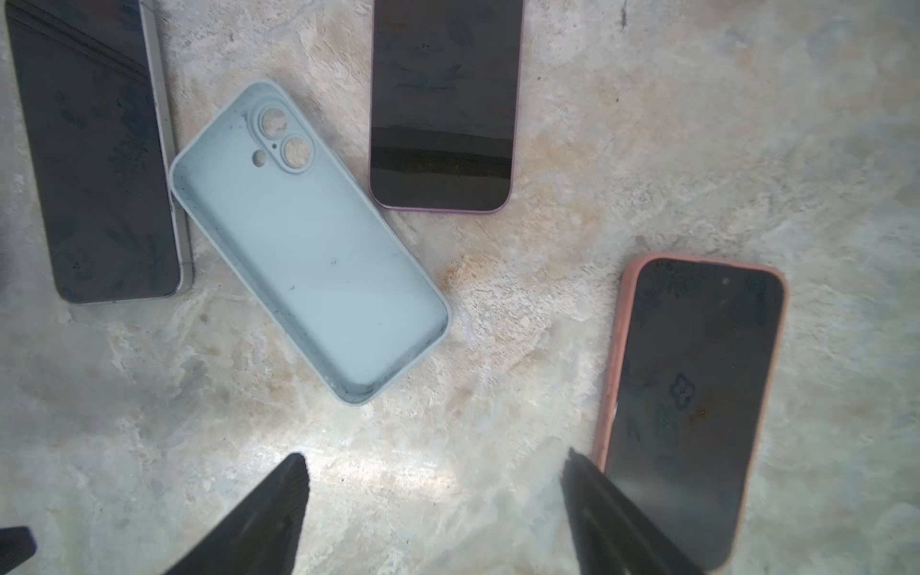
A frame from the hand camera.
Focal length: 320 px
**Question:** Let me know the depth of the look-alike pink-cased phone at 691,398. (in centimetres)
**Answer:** 16.0

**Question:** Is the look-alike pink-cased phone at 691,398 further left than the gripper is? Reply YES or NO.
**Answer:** NO.

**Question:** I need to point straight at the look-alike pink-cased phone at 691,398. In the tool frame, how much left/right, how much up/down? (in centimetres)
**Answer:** right by 12.9, then down by 3.0

